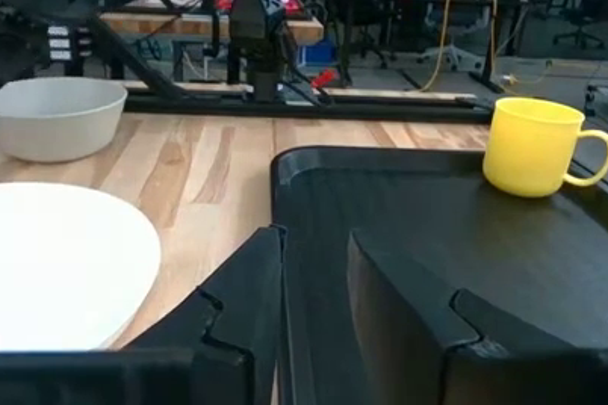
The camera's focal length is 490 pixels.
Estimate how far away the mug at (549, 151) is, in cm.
53.3
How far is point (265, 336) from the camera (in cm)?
7.9
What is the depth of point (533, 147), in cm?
50.4
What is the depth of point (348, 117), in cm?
74.9
